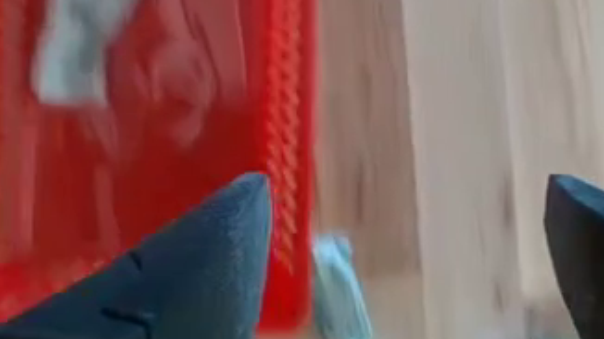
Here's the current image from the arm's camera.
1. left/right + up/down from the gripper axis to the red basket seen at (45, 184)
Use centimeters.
Move 12.8 cm to the left and 5.5 cm down.
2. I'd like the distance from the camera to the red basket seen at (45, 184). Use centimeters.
Estimated at 22.4 cm.
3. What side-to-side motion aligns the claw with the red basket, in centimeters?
12.8 cm to the left, approximately.
